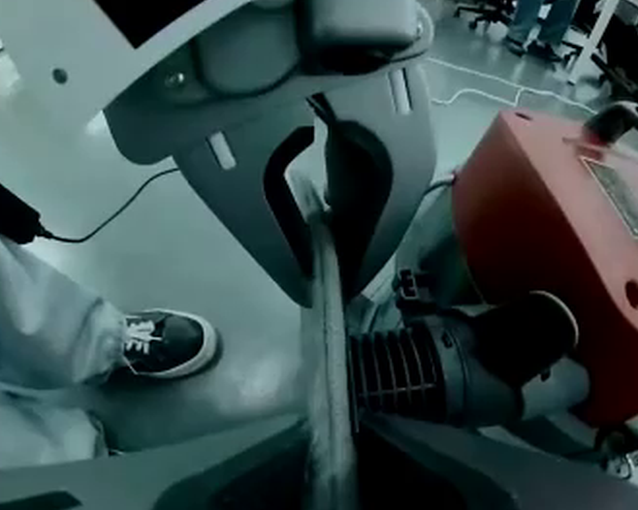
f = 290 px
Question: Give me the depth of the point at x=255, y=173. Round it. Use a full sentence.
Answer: From the lens, the point at x=255, y=173 is about 11 cm away.

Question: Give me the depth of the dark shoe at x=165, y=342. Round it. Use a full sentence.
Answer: From the lens, the dark shoe at x=165, y=342 is about 42 cm away.

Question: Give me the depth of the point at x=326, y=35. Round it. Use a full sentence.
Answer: From the lens, the point at x=326, y=35 is about 7 cm away.

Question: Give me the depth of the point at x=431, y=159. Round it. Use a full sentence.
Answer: From the lens, the point at x=431, y=159 is about 11 cm away.

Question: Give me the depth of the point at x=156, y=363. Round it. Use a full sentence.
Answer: From the lens, the point at x=156, y=363 is about 41 cm away.

